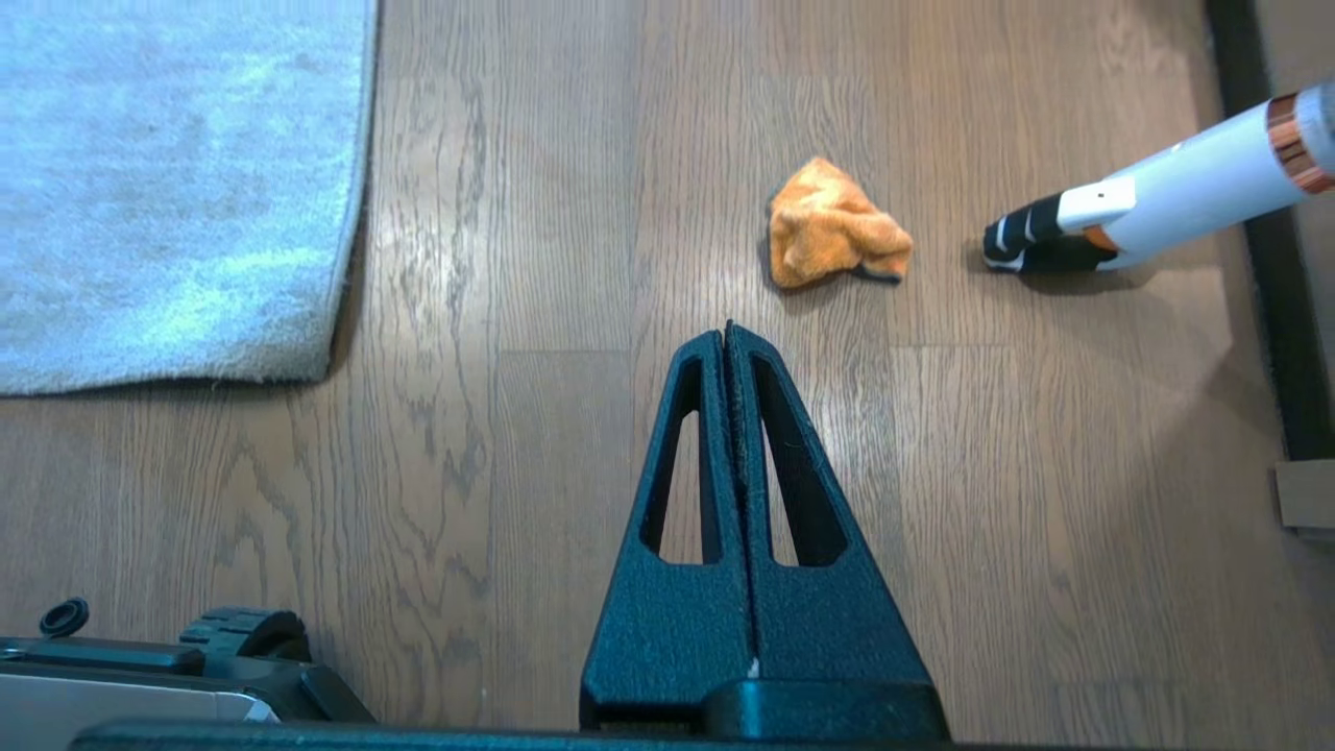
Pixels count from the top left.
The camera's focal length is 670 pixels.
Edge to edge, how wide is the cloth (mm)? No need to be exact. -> 117 mm
